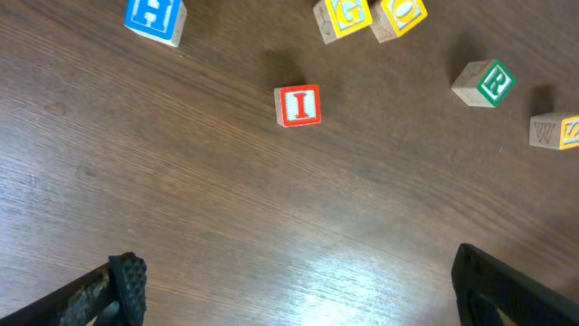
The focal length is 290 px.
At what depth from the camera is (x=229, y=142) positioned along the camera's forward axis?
0.25 metres

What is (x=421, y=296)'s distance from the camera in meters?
0.33

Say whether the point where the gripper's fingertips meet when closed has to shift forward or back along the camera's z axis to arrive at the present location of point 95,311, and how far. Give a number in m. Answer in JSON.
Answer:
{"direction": "back", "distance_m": 0.027}

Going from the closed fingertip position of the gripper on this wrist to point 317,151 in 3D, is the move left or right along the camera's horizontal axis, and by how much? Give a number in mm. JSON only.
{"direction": "right", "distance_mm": 26}

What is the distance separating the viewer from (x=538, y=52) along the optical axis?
290 millimetres

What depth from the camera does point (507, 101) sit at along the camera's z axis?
0.29 meters

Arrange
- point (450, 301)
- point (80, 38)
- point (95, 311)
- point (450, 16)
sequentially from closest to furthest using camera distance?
point (95, 311), point (80, 38), point (450, 16), point (450, 301)

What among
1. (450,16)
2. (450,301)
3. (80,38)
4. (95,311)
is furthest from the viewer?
(450,301)

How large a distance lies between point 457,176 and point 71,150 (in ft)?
1.16

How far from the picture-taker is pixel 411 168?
0.949 feet

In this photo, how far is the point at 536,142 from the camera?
307 mm

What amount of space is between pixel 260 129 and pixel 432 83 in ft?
0.55

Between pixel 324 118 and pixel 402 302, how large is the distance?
8.94 inches

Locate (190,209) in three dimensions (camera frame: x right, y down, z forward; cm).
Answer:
(-8.7, 4.0, 25.6)

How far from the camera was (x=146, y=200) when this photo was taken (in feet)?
0.81

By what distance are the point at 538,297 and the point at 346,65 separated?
22.3cm

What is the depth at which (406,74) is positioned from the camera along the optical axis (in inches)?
10.48

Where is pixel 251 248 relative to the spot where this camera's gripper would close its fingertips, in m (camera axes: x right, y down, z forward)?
(-0.035, 0.046, 0.181)

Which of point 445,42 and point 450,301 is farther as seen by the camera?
point 450,301

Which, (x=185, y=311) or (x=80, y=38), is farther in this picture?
(x=185, y=311)

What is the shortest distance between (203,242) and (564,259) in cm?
43.2

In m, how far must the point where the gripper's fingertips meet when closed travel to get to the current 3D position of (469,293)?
0.05

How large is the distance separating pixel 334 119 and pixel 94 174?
8.04 inches

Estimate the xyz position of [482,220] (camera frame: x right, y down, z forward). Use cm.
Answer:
(21.3, 6.3, 32.2)

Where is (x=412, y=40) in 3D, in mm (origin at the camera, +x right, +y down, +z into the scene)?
(109, -110, 260)

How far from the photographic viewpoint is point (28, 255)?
23.9 centimetres

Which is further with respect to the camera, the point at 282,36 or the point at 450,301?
the point at 450,301
